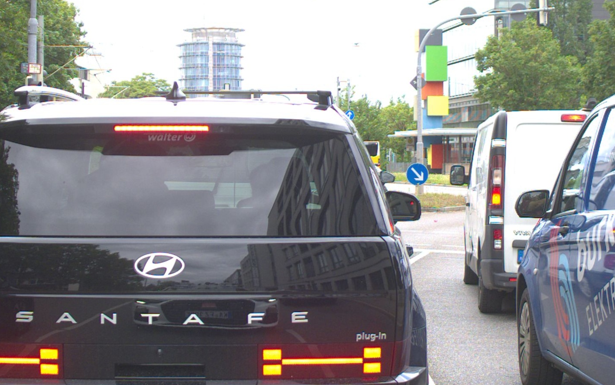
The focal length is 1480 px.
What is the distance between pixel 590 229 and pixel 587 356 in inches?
28.1

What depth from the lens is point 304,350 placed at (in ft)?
16.2

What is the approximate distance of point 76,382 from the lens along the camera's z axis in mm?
4863

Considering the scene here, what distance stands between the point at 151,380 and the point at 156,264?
386 millimetres

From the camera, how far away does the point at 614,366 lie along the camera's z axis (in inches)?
286

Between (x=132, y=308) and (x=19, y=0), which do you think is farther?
(x=19, y=0)

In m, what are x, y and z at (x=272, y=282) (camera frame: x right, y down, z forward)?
(-0.12, 0.30, 4.96)

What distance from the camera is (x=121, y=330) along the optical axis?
4.84 metres

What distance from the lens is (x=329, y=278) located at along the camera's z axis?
504 centimetres

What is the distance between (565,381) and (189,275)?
5.05 m

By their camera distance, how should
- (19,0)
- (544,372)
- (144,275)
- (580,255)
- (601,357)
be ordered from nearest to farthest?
(144,275) < (601,357) < (580,255) < (544,372) < (19,0)

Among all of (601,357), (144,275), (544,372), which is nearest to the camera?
(144,275)

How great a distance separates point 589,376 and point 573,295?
0.46 metres

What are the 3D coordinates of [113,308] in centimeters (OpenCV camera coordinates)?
(-64, 38, 493)

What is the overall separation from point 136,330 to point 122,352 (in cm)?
11

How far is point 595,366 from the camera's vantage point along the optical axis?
7.62 meters

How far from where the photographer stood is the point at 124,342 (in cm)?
489

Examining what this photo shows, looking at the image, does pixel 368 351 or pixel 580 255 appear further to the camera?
pixel 580 255

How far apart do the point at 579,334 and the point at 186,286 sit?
392 cm

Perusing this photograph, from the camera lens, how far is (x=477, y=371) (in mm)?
10459

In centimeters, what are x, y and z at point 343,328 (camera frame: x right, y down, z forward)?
(12, 45, 491)

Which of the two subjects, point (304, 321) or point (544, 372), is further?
point (544, 372)

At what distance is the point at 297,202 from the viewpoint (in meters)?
5.01
